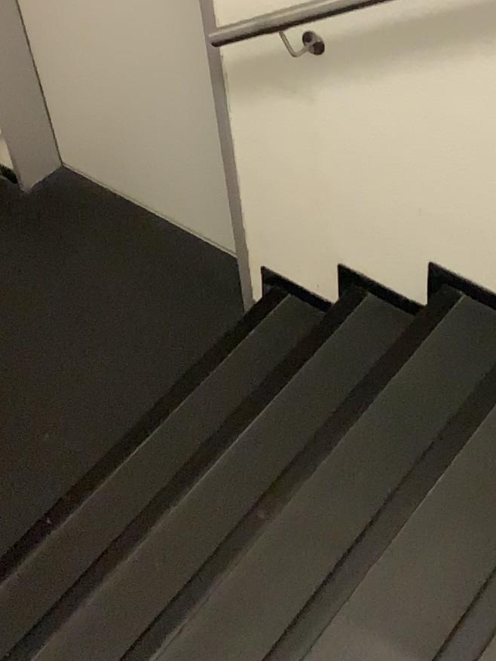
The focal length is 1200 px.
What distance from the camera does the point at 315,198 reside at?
9.37ft

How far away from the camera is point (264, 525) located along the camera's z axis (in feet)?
7.95

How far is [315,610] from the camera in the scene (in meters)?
2.08

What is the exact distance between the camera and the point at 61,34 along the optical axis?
3.40 metres

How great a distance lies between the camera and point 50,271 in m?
3.61

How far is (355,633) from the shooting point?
2048 mm

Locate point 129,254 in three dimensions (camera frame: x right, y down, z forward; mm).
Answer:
(-353, -227, 3611)

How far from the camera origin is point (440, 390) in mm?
2519

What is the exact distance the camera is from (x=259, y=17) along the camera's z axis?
8.32 ft

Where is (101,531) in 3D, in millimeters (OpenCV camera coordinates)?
(-321, 438, 2763)

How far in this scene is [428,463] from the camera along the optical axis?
233cm
